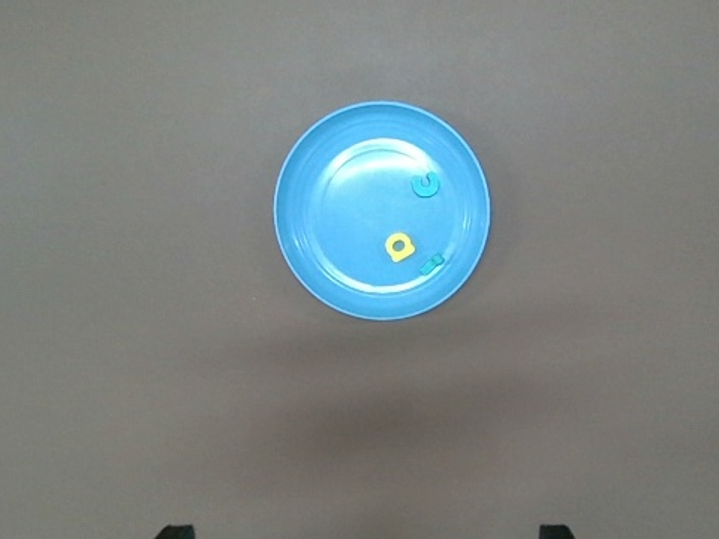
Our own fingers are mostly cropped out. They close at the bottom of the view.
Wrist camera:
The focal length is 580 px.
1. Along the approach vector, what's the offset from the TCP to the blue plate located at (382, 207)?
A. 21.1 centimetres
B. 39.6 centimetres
B
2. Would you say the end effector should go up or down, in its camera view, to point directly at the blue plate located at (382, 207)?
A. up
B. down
A
